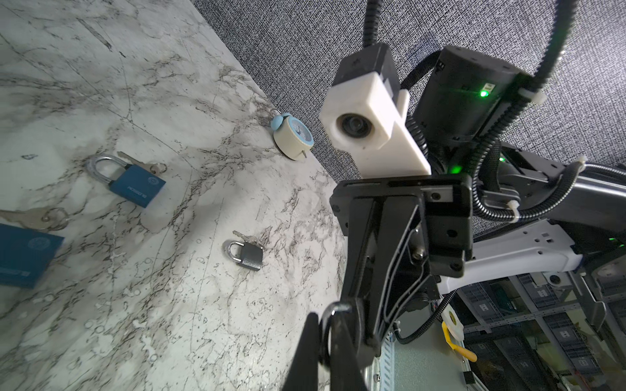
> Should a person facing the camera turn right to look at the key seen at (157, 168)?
Yes.
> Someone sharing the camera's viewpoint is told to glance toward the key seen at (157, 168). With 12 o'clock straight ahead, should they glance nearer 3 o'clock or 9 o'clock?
9 o'clock.
